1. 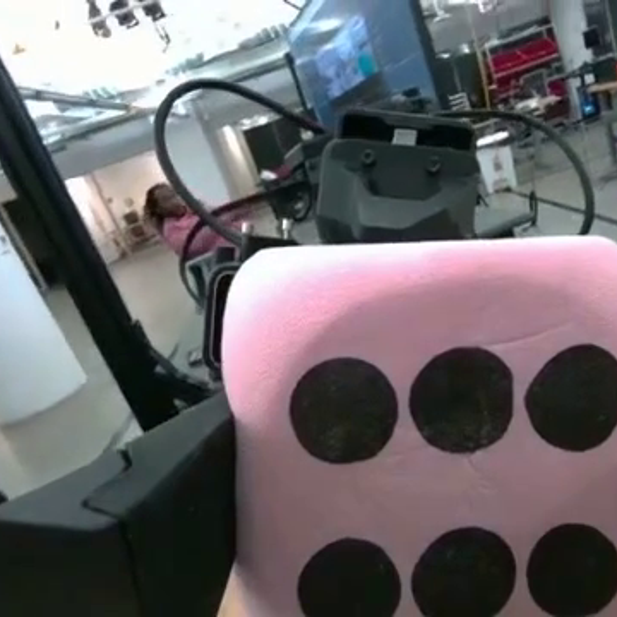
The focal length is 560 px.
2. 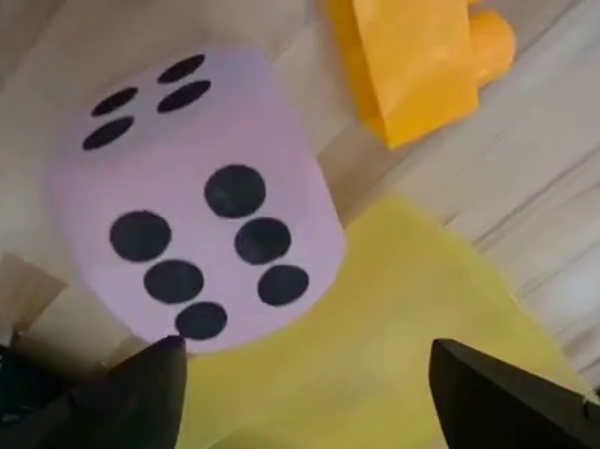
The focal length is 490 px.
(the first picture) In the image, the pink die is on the right.
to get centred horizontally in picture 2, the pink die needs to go right.
